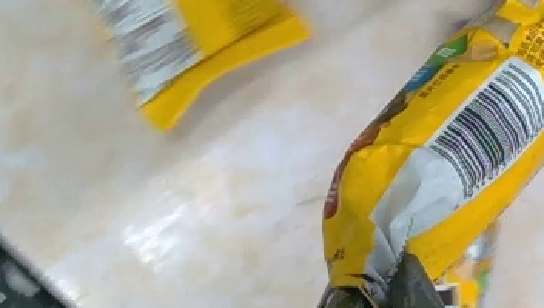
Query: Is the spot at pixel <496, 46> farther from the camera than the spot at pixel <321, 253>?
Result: no
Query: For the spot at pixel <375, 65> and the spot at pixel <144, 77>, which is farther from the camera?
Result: the spot at pixel <375, 65>
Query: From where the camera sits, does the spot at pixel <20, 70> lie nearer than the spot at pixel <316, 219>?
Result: yes
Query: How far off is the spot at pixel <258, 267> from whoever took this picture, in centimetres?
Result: about 26.1 cm
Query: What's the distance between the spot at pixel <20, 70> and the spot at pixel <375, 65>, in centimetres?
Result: about 12.3 cm
